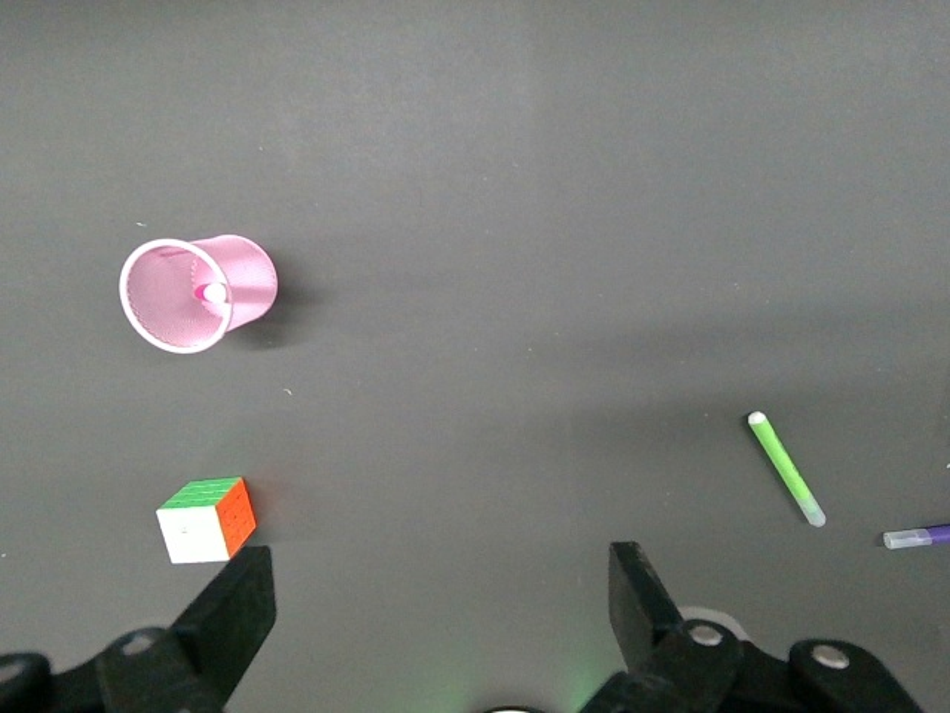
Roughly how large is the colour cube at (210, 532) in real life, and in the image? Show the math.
True size ≈ 8.5 cm
Edges: (196, 482), (218, 561)
Size in pixels = √((218 − 196)² + (561 − 482)²) = 82 px
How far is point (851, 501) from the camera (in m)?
0.544
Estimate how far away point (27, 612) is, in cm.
66.3
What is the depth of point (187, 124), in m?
0.502
